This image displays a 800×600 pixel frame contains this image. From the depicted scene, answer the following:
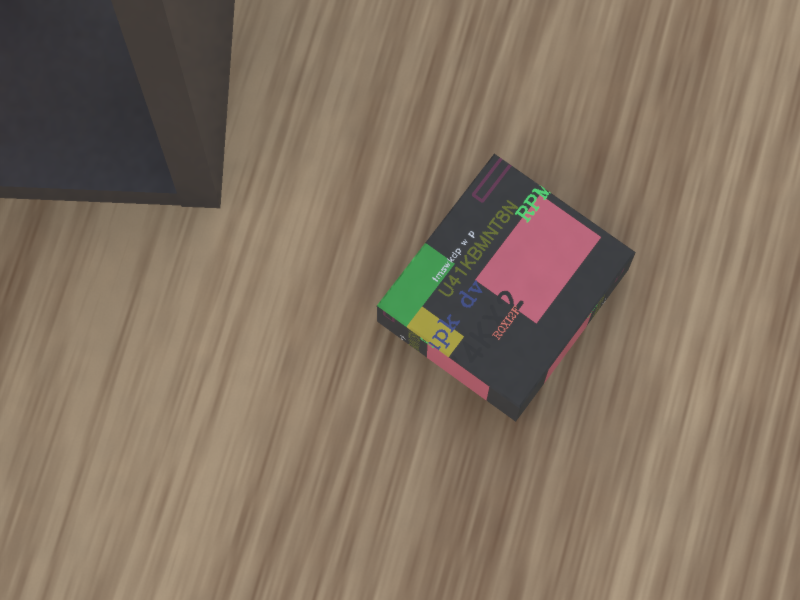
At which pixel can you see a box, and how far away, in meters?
(504,286), 0.807 meters

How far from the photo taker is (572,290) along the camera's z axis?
2.645 feet

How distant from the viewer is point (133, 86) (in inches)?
33.11

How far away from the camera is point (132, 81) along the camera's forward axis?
0.841 meters

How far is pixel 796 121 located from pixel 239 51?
9.51 inches

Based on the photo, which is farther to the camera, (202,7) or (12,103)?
(12,103)

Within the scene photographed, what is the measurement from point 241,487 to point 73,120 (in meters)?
0.170

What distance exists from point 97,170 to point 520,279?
182mm

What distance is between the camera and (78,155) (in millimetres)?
833

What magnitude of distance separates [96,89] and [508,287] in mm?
194

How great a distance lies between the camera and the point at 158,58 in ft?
2.237

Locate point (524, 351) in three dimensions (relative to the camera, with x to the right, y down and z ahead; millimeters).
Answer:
(50, 21, 800)

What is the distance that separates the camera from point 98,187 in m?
0.829

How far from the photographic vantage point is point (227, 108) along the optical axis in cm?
85.6

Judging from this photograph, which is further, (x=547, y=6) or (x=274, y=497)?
(x=547, y=6)

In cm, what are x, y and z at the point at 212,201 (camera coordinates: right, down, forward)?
(-7.9, -4.1, 83.6)

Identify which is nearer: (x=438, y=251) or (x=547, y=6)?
(x=438, y=251)

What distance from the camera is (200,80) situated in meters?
0.750
